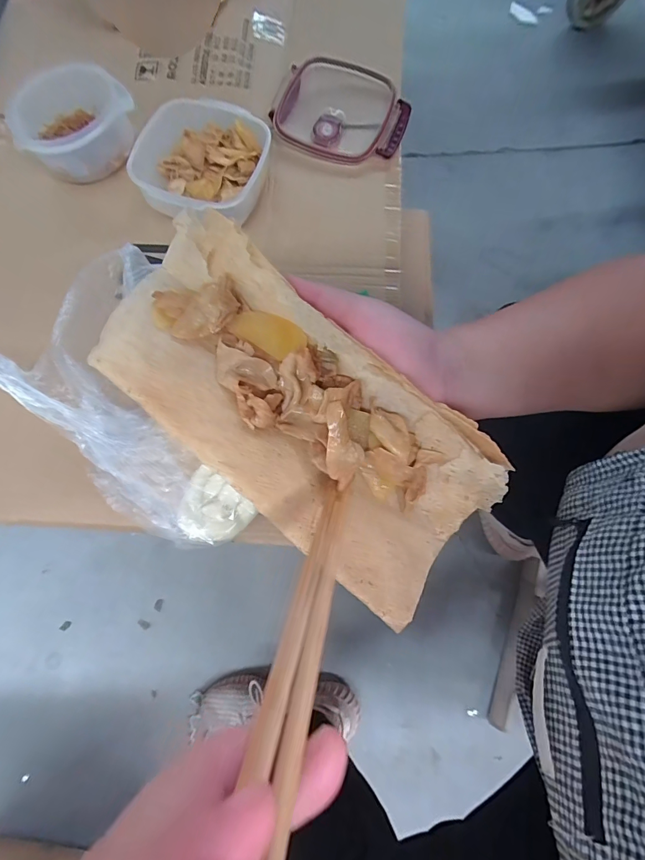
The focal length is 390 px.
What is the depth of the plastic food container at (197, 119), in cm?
48.6
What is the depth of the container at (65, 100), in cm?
51.0
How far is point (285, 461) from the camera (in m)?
0.21
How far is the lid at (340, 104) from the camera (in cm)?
54.4
